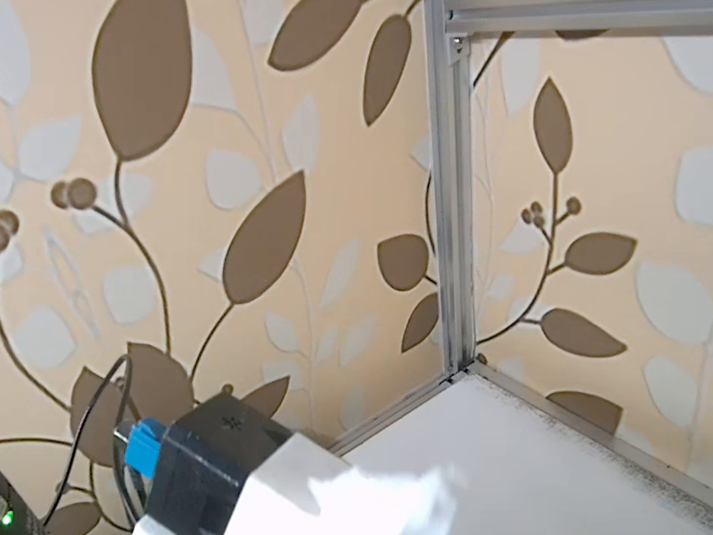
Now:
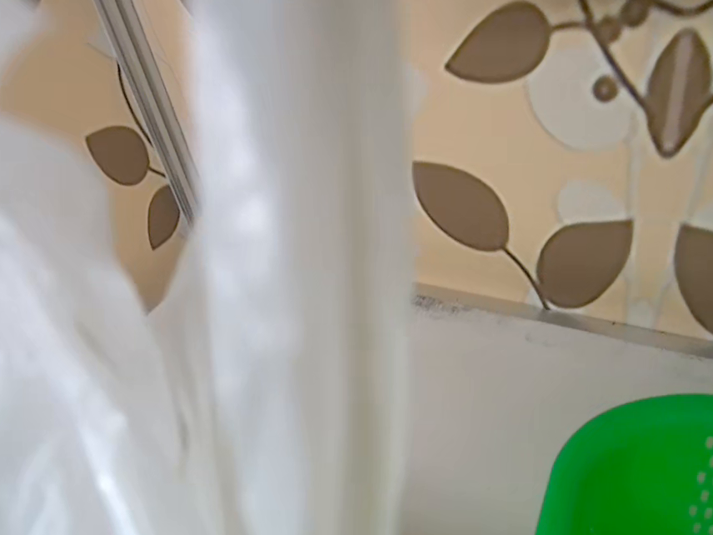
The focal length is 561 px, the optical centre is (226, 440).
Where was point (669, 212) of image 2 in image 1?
out of view
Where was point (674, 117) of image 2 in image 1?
out of view
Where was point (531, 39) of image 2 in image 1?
out of view
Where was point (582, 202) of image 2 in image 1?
out of view
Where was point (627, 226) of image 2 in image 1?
out of view
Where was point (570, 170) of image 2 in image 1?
out of view
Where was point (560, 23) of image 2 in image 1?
out of view
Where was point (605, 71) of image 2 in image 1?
out of view
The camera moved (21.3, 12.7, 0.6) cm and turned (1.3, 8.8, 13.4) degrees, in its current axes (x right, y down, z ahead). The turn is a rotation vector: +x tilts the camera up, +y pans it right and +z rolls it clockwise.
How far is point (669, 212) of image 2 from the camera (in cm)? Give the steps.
Match in image 1: out of view, so can't triangulate
Estimated depth: about 41.4 cm
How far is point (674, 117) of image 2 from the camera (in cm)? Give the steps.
Match in image 1: out of view, so can't triangulate
Estimated depth: about 37.6 cm
